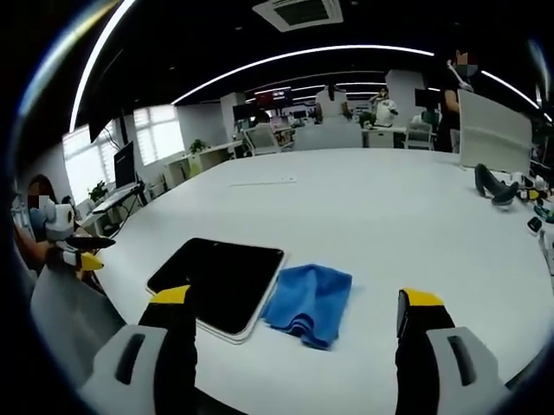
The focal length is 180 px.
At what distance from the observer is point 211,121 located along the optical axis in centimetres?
515.6

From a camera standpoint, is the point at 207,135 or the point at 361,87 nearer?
the point at 361,87

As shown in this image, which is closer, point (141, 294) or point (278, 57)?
point (141, 294)

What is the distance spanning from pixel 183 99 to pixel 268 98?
3.778 metres

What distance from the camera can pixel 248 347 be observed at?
0.150 m

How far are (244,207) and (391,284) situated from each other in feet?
1.273

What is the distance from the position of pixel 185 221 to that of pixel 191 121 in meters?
5.636

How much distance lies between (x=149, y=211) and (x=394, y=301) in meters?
0.862

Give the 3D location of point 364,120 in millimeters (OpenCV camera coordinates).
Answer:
(1309, -1531, 2620)

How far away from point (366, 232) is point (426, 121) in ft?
11.142

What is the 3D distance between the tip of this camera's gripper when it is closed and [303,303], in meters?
0.068

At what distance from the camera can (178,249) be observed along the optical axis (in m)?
0.329

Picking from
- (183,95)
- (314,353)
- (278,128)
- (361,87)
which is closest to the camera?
(314,353)

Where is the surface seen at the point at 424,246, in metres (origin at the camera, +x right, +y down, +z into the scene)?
(0.223, 0.059, 0.232)

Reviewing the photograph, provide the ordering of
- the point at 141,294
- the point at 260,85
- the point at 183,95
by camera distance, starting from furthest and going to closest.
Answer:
the point at 260,85 > the point at 183,95 > the point at 141,294

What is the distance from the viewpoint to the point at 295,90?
15.997ft

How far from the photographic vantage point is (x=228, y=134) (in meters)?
5.519

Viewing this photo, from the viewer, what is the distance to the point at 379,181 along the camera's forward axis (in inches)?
19.71

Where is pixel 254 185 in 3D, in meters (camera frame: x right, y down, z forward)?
(-0.120, -0.091, 0.641)

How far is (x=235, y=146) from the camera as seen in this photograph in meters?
3.791

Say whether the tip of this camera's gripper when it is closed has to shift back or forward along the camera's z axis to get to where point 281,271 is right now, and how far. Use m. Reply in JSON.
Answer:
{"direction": "forward", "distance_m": 0.103}

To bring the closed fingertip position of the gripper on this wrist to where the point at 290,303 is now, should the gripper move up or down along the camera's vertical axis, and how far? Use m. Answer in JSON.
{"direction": "down", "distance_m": 0.048}

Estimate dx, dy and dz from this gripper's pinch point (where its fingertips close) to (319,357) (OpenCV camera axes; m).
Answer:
(0.020, 0.087, 0.004)

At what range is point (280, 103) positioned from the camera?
2.431 metres

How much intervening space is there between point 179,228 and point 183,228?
0.015 m

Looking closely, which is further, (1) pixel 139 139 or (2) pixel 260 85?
(2) pixel 260 85

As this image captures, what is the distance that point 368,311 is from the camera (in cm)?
16.8
